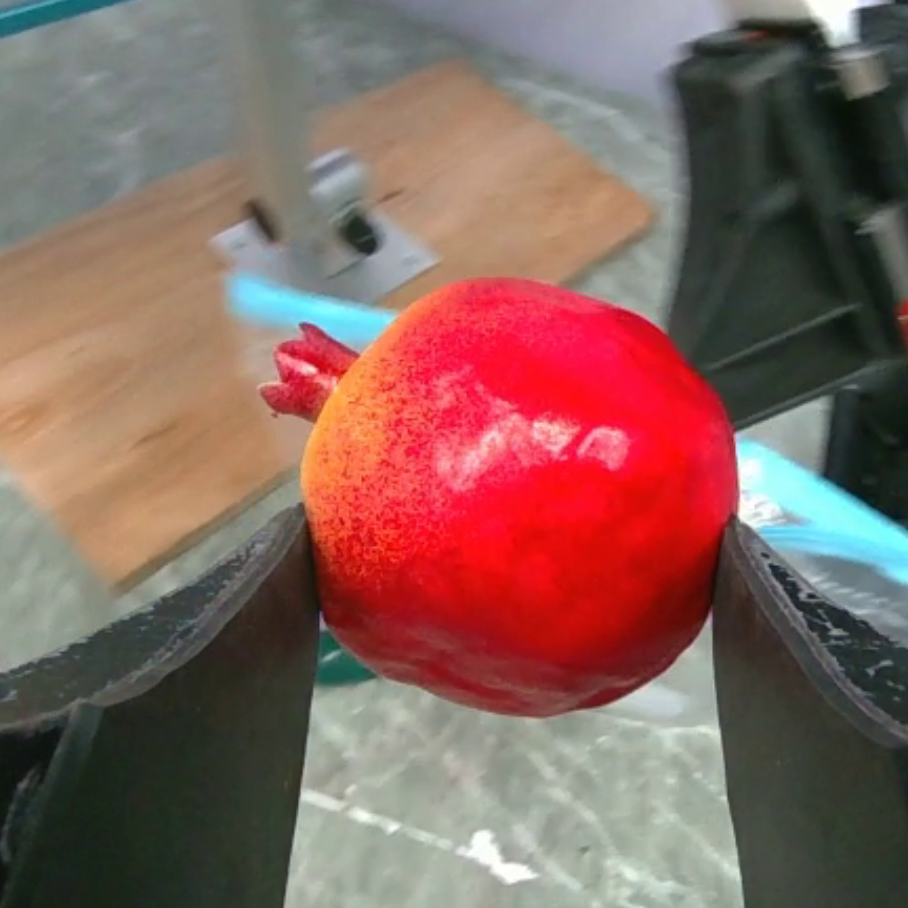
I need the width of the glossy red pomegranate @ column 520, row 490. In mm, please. 64 mm
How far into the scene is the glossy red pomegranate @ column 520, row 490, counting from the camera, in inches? 4.8 in
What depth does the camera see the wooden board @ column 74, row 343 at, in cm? 49.4 cm
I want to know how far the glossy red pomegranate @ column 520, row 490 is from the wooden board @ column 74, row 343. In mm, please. 459 mm
